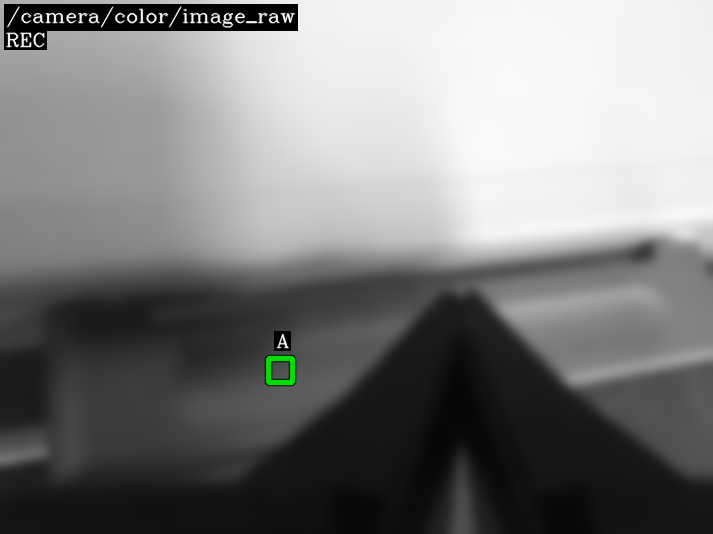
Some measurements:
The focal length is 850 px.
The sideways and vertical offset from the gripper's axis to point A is 32 millimeters left and 17 millimeters down.
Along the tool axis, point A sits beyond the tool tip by 19 millimeters.
